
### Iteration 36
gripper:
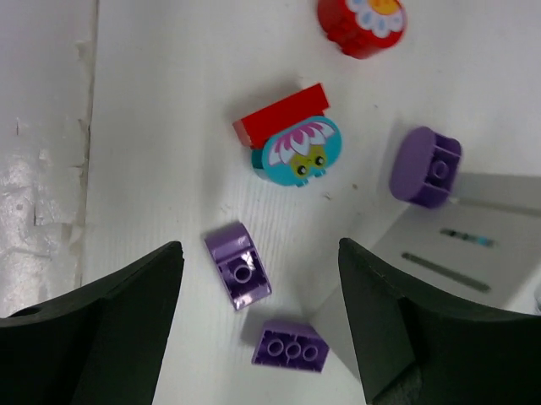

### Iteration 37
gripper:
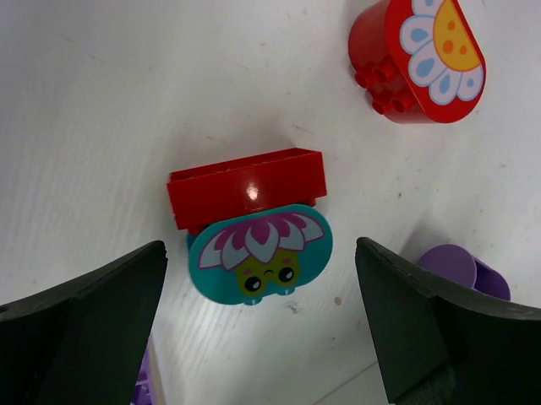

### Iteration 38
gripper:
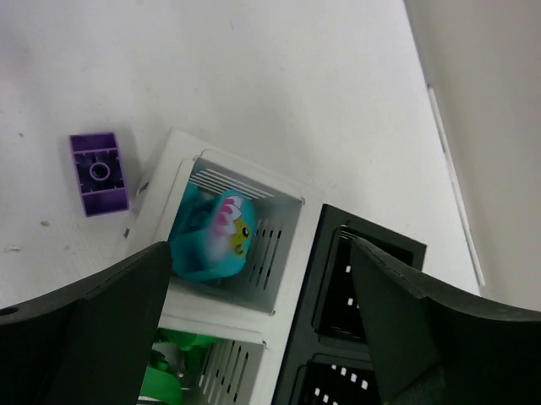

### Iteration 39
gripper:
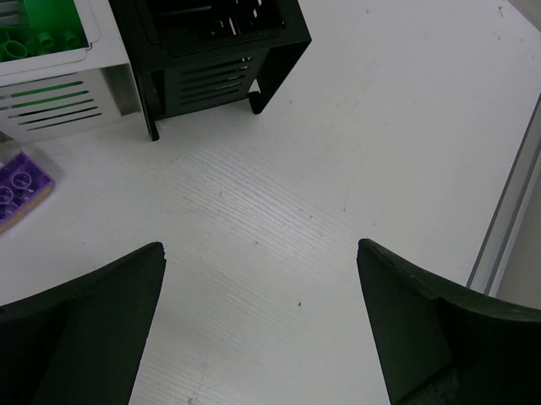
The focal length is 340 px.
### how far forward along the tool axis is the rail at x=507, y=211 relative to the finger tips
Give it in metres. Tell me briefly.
Estimated 0.180 m.

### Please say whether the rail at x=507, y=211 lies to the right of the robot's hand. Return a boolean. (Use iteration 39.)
True

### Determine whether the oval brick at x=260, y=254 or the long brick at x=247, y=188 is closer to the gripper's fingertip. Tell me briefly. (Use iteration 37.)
the oval brick

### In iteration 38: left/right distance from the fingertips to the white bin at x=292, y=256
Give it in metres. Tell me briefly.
I'd say 0.018 m to the right.

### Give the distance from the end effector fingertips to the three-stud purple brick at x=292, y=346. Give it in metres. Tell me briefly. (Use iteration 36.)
0.158 m from the fingertips.

